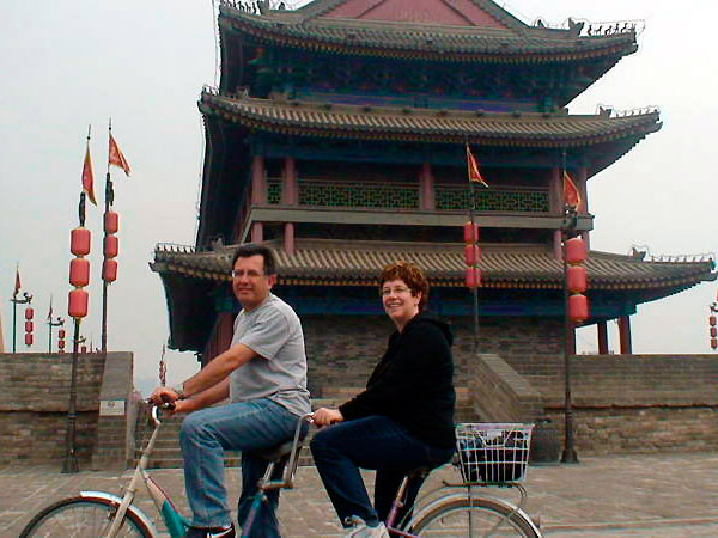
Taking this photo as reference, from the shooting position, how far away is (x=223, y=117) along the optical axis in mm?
18859

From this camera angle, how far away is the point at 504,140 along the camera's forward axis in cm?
1994

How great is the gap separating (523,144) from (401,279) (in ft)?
56.2

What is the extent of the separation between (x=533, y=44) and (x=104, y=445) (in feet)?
51.6

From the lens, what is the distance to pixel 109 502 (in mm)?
3455

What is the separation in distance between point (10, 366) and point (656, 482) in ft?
35.0

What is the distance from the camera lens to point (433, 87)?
21.9 m

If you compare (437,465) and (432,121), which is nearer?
(437,465)

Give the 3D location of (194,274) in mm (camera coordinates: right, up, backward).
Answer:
(-3571, -117, -17359)

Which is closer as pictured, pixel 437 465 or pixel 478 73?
pixel 437 465

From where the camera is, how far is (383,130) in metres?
19.3

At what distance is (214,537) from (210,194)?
73.6ft

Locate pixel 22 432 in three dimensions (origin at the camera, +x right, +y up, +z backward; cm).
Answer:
(-568, -275, -1348)

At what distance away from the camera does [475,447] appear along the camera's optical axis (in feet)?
11.3

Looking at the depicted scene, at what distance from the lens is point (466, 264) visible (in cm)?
1916

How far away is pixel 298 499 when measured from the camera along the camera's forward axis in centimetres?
873

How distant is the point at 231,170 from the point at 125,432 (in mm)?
11449

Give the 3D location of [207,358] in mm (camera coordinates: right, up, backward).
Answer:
(-6346, -3737, -33531)

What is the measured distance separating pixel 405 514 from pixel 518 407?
10.1 m

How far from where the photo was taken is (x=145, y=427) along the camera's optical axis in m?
13.8

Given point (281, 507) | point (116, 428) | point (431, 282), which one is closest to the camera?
point (281, 507)

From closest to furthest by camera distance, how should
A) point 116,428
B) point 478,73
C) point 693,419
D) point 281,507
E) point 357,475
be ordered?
point 357,475 → point 281,507 → point 116,428 → point 693,419 → point 478,73

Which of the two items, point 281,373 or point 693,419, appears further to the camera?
point 693,419
